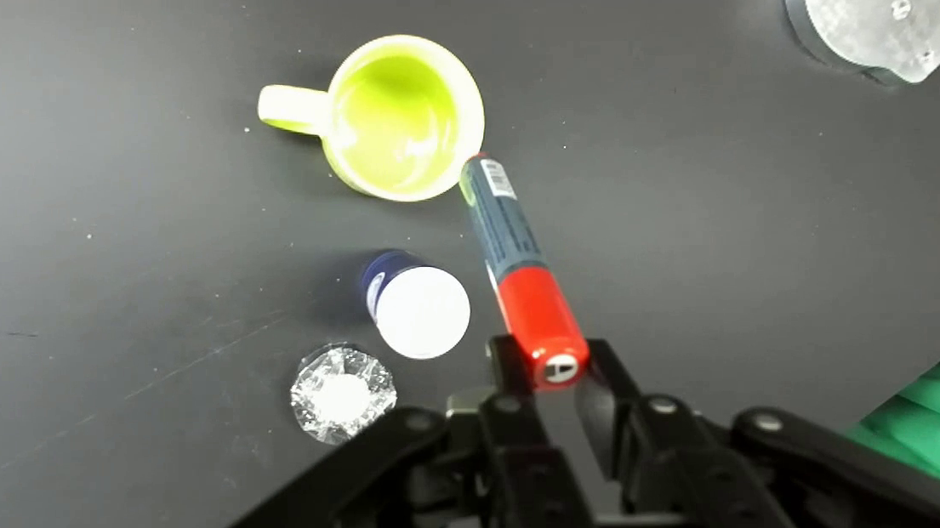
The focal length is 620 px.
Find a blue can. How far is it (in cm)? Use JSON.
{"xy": [422, 310], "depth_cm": 35.0}
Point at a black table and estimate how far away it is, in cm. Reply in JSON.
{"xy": [105, 341], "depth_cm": 41.4}
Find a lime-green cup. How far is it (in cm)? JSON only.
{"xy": [403, 127], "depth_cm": 37.6}
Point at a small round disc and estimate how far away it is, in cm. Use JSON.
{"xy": [344, 394], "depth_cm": 43.8}
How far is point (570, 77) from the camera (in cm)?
45.1
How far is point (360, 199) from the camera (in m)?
0.434
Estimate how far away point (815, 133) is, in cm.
50.8
